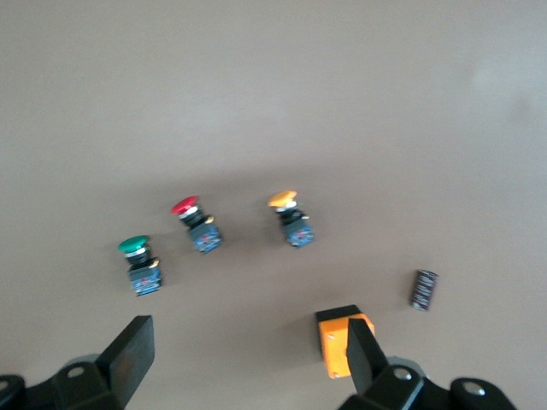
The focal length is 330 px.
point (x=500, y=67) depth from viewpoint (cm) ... 49.9
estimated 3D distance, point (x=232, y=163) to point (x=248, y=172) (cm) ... 2.5
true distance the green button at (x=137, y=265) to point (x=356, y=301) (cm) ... 34.6
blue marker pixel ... not in this picture
